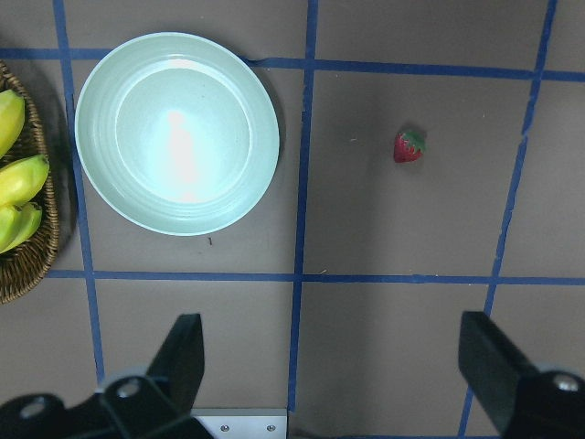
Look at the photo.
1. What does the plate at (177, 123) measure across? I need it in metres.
0.195 m.
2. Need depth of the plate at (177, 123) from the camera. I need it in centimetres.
43.1 cm.
